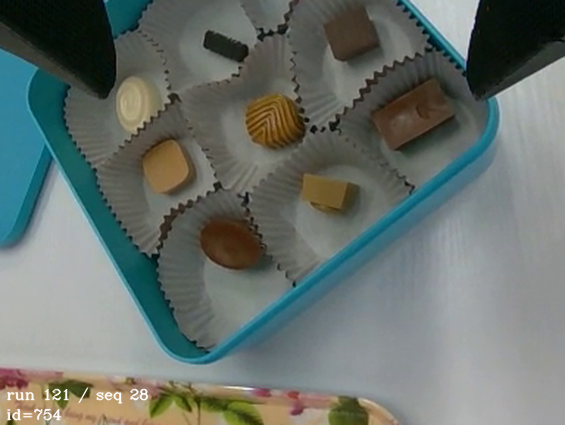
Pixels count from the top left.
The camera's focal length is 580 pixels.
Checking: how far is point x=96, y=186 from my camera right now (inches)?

Somewhere near 12.3 in.

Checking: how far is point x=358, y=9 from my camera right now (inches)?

Looks like 11.2 in.

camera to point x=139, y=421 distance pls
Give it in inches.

That's 12.9 in.

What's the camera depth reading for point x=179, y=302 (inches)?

Estimated at 11.8 in.

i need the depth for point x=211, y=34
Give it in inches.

Maybe 12.7 in.

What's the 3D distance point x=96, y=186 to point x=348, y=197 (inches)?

5.4 in

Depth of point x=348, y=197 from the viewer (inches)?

It's roughly 11.2 in from the lens.

